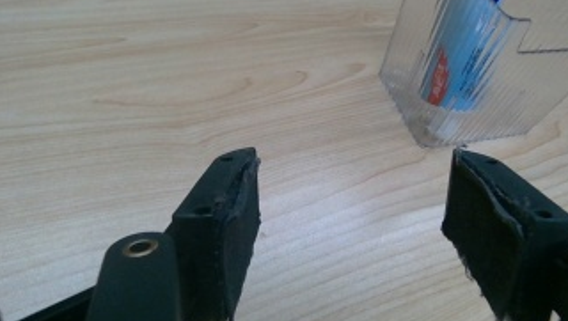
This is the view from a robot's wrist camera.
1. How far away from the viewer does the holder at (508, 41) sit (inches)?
approximately 7.1 inches
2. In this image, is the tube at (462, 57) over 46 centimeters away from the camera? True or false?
false
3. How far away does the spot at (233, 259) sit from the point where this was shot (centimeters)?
approximately 7.9 centimeters
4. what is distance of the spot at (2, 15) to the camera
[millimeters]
approximately 279 millimeters
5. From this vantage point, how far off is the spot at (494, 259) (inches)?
approximately 2.9 inches
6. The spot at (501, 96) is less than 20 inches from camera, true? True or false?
true
